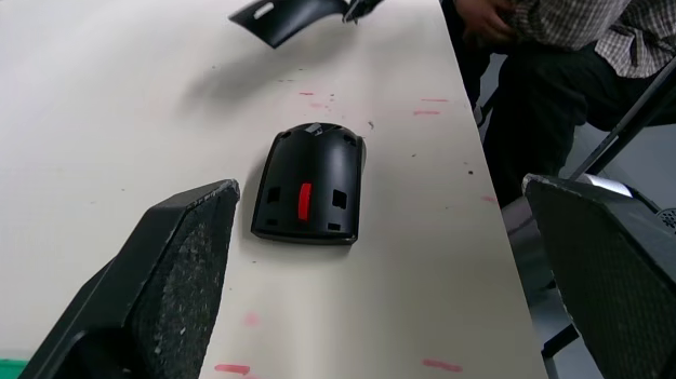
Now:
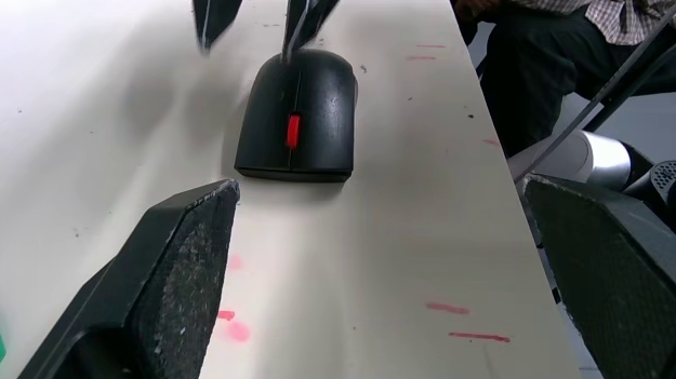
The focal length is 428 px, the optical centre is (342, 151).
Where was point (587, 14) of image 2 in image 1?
[597, 49]
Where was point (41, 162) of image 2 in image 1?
[80, 221]
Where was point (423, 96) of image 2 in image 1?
[426, 153]
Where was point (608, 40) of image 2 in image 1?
[619, 73]
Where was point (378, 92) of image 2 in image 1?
[384, 149]
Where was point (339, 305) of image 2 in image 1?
[342, 362]
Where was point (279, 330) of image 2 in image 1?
out of view
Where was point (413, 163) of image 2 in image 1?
[414, 222]
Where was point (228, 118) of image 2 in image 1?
[246, 178]
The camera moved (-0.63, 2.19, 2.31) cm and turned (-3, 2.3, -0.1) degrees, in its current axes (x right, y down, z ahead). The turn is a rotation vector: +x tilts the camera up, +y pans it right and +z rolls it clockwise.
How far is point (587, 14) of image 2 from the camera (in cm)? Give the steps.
In image 1: (597, 49)
Lens distortion: small
Corrected for the turn = (597, 49) rotated by (3, -2.3, 0.1) degrees = (578, 28)
Shift in y = 28 - 14 = 14 px
Pixels from centre = 28 - 151 = -123 px
Depth = (focal length * move down - pixels from centre * move ahead) / shift = (428 * 2.19 - (-123) * 2.31) / 14 = (937.32 - (-284.13)) / 14 = 1221.45 / 14 = 87.2 cm
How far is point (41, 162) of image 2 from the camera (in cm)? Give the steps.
In image 1: (80, 221)
Lens distortion: small
Corrected for the turn = (80, 221) rotated by (3, -2.3, 0.1) degrees = (58, 199)
Shift in y = 199 - 162 = 37 px
Pixels from centre = 199 - 151 = 48 px
Depth = (focal length * move down - pixels from centre * move ahead) / shift = (428 * 2.19 - 48 * 2.31) / 37 = (937.32 - 110.88) / 37 = 826.44 / 37 = 22.3 cm
